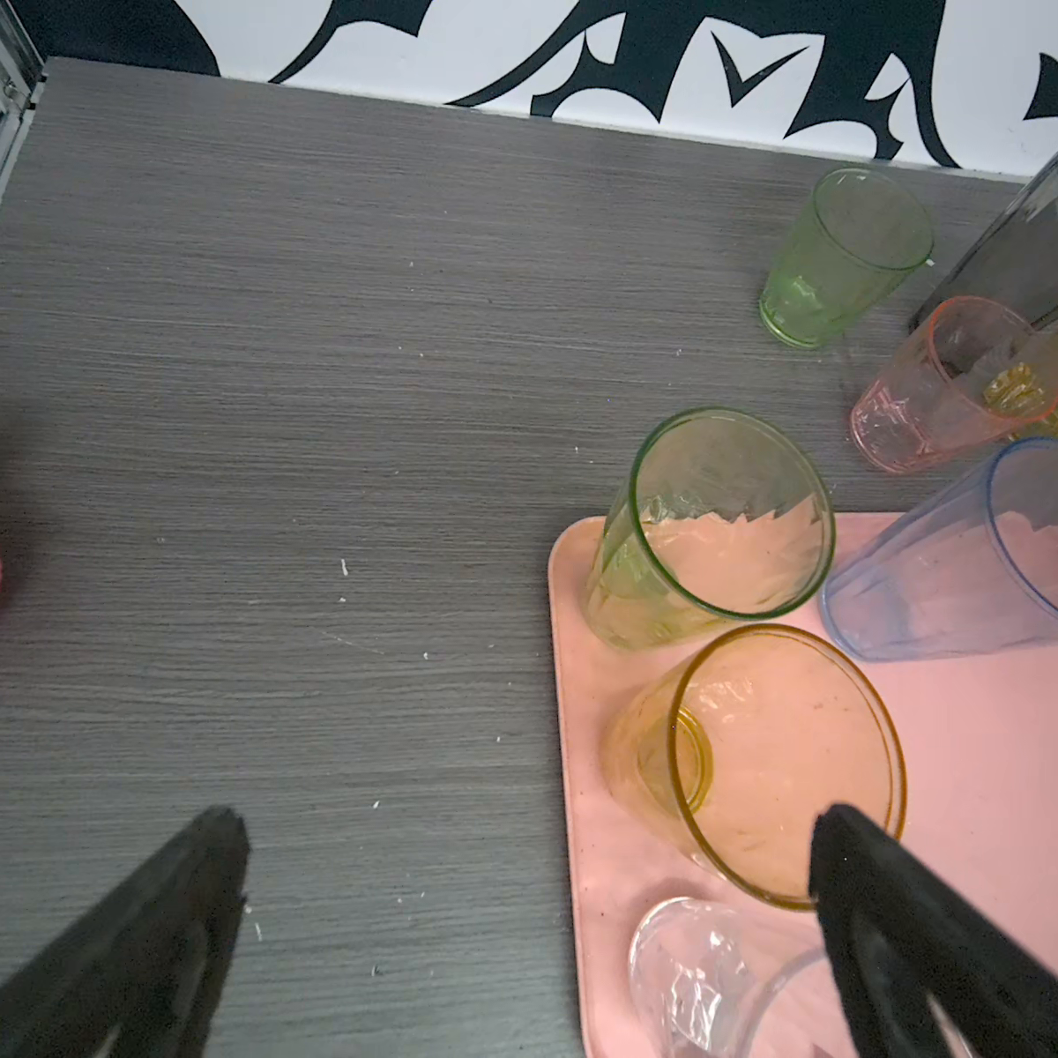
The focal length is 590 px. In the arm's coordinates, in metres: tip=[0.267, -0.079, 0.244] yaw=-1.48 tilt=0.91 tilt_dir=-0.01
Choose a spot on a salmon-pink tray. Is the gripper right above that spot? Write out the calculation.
Salmon-pink tray: pixel (1052, 821)
Spot straight below the gripper: (454, 820)
Offset right in the image ≈ 0.346 m
Offset up in the image ≈ -0.004 m
Image right, in the arm's axes = (cos(yaw), sin(yaw)) = (cos(-1.48), sin(-1.48)) = (0.091, -0.996)
Image up, in the arm's axes = (-sin(yaw), cos(yaw)) = (0.996, 0.091)
Move = offset right × image right + offset up × image up = 0.346 × (0.091, -0.996) + (-0.004) × (0.996, 0.091) = (0.028, -0.345) m
Target = tip + move = (0.267, -0.079) + (0.028, -0.345) = (0.295, -0.424) m
Length of the move = √(0.028² + (-0.345)²) = 0.346 m
Lined up (within 0.02 m)? 0.346 ≥ 0.02, so no
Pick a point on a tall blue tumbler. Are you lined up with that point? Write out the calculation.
Tall blue tumbler: pixel (935, 604)
Spot straight below the gripper: (454, 820)
Offset right in the image ≈ 0.226 m
Offset up in the image ≈ 0.088 m
Image right, in the arm's axes = (cos(yaw), sin(yaw)) = (cos(-1.48), sin(-1.48)) = (0.091, -0.996)
Image up, in the arm's axes = (-sin(yaw), cos(yaw)) = (0.996, 0.091)
Move = offset right × image right + offset up × image up = 0.226 × (0.091, -0.996) + 0.088 × (0.996, 0.091) = (0.108, -0.217) m
Target = tip + move = (0.267, -0.079) + (0.108, -0.217) = (0.375, -0.296) m
Length of the move = √(0.108² + (-0.217)²) = 0.242 m
Lined up (within 0.02 m)? 0.242 ≥ 0.02, so no
